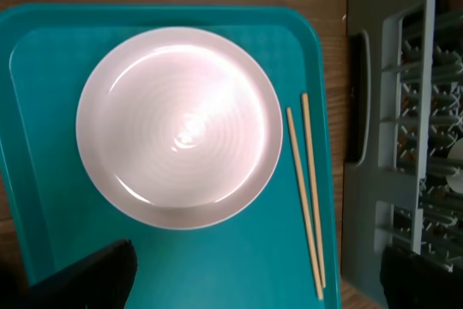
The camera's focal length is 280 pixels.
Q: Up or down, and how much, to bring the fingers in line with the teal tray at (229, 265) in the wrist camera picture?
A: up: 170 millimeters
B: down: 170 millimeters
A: B
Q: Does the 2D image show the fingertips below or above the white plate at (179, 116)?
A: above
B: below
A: B
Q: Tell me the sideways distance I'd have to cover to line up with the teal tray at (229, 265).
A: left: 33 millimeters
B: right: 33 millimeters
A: A
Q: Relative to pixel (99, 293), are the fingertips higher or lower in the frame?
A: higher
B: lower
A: A
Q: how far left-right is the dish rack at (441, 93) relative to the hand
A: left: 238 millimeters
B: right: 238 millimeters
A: B
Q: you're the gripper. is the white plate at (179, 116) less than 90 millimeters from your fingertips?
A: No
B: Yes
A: A
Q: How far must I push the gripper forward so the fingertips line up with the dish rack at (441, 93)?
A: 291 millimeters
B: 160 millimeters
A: A
